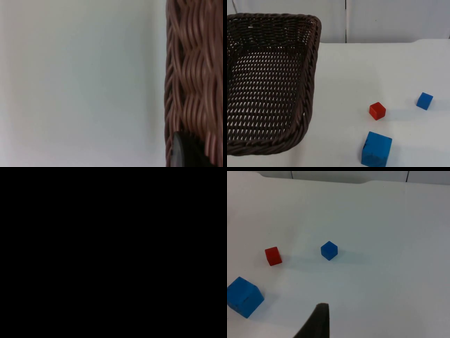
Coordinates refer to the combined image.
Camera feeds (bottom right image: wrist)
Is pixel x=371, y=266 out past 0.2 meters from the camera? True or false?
True.
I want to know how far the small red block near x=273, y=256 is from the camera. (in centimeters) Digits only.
48.1
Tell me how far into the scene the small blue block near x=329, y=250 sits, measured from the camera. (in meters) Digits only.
0.487
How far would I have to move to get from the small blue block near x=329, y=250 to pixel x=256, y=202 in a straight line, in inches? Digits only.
12.9
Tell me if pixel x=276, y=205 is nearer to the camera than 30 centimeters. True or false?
False.
